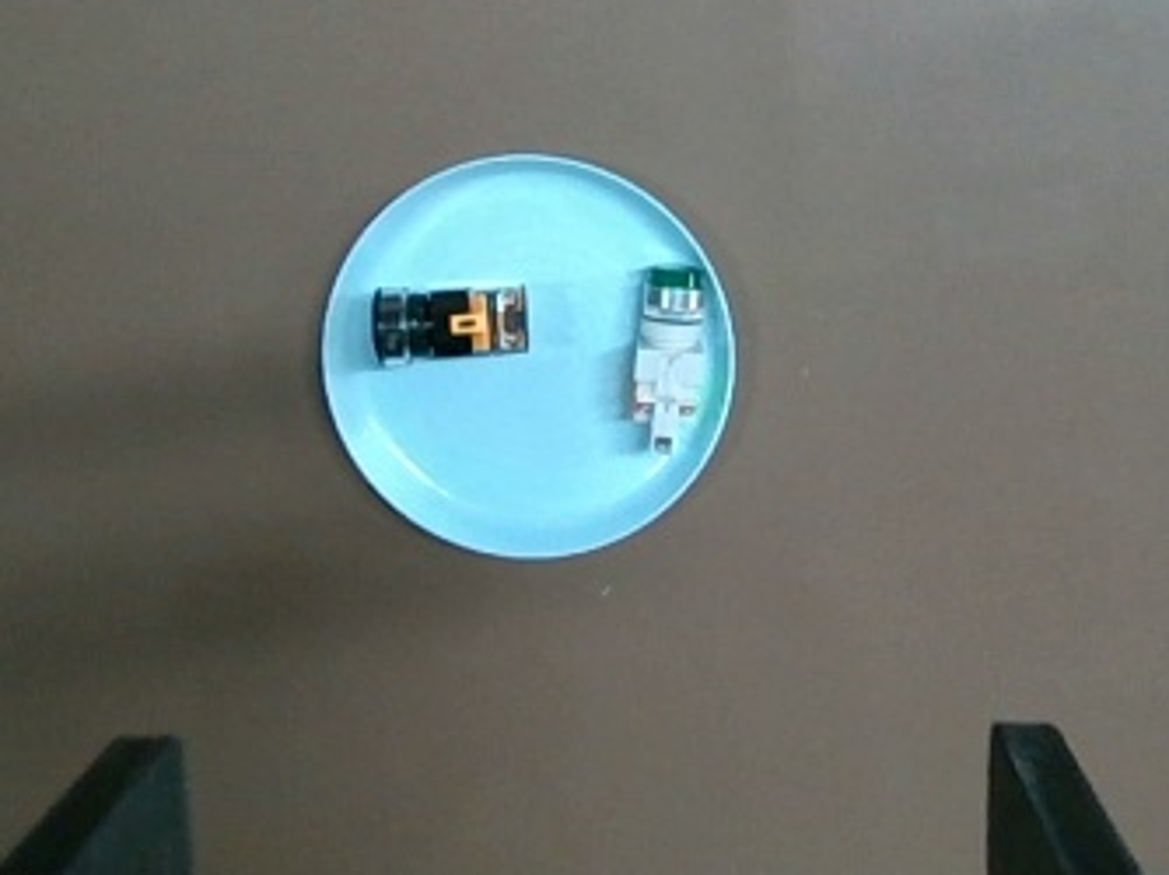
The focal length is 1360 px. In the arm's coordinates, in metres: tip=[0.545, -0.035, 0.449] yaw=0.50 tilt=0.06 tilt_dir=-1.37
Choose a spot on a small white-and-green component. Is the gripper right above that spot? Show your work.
Small white-and-green component: at (673, 348)
Where the gripper would land: (678, 240)
Gap right in the picture: about -0.003 m
Gap up in the picture: about -0.044 m
Picture right, in the arm's axes = (cos(yaw), sin(yaw)) = (cos(0.50), sin(0.50)) = (0.878, 0.479)
Picture up, in the arm's axes = (-sin(yaw), cos(yaw)) = (-0.479, 0.878)
Move = gap right * picture right + gap up * picture up = -0.003 * (0.878, 0.479) + (-0.044) * (-0.479, 0.878) = (0.018, -0.040) m
Goal = tip + move = (0.545, -0.035) + (0.018, -0.040) = (0.563, -0.075) m
Length of the move = sqrt(0.018^2 + (-0.040)^2) = 0.044 m
Lined up (within 0.02 m)? 0.044 >= 0.02, so no
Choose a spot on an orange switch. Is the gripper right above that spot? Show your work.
Orange switch: at (453, 323)
Where the gripper would land: (678, 240)
Gap right in the picture: about -0.099 m
Gap up in the picture: about -0.034 m
Picture right, in the arm's axes = (cos(yaw), sin(yaw)) = (cos(0.50), sin(0.50)) = (0.878, 0.479)
Picture up, in the arm's axes = (-sin(yaw), cos(yaw)) = (-0.479, 0.878)
Move = gap right * picture right + gap up * picture up = -0.099 * (0.878, 0.479) + (-0.034) * (-0.479, 0.878) = (-0.071, -0.077) m
Goal = tip + move = (0.545, -0.035) + (-0.071, -0.077) = (0.474, -0.112) m
Length of the move = sqrt((-0.071)^2 + (-0.077)^2) = 0.105 m
Lined up (within 0.02 m)? 0.105 >= 0.02, so no
